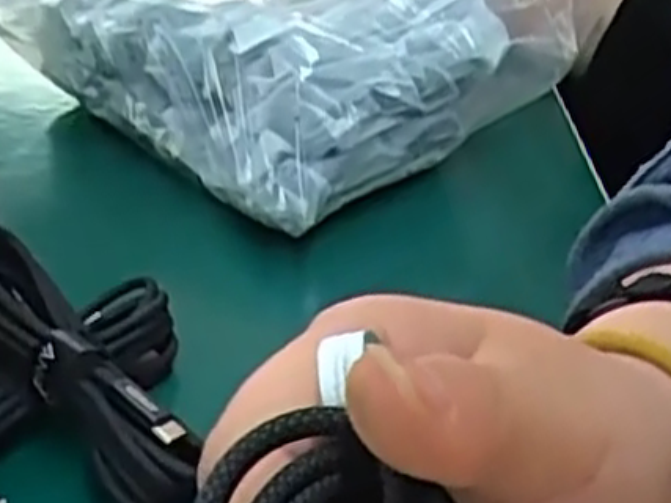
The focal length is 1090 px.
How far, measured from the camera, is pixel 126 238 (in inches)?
20.05

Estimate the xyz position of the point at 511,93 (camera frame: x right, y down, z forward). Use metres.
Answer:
(0.090, -0.081, 0.558)

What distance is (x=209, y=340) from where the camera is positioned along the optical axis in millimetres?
514

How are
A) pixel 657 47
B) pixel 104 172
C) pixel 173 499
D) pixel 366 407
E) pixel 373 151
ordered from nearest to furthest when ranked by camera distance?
1. pixel 366 407
2. pixel 173 499
3. pixel 373 151
4. pixel 104 172
5. pixel 657 47

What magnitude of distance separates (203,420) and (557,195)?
8.71 inches

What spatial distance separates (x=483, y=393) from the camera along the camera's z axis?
0.510ft

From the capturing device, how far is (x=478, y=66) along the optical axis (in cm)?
50.3

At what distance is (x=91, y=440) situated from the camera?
0.319m

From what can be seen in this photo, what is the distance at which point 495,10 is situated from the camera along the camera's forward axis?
54.3cm

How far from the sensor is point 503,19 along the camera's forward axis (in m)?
0.548

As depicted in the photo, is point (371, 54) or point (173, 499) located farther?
point (371, 54)

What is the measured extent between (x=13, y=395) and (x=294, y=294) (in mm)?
181

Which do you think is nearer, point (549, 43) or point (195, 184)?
point (195, 184)

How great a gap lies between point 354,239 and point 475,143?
0.096 m

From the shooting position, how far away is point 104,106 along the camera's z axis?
1.756 ft

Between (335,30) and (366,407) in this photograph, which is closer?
(366,407)

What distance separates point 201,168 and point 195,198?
0.096 ft

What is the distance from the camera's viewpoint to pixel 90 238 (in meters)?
0.506

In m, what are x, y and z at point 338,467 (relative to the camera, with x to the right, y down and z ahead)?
(0.000, 0.031, 0.156)

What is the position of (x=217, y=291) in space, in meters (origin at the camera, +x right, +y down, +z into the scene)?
(-0.054, 0.018, 0.501)

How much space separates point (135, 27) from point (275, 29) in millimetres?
73

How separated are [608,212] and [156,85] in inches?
9.05

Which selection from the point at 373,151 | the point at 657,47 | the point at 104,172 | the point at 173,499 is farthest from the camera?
the point at 657,47
